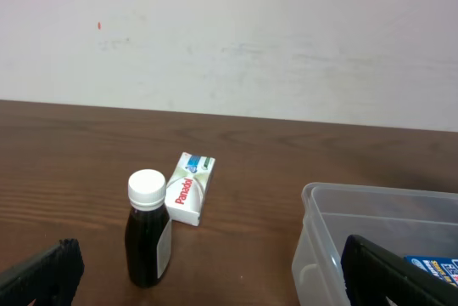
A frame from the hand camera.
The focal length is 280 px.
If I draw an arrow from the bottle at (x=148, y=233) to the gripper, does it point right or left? right
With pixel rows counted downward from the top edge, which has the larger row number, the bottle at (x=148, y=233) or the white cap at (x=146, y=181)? the bottle
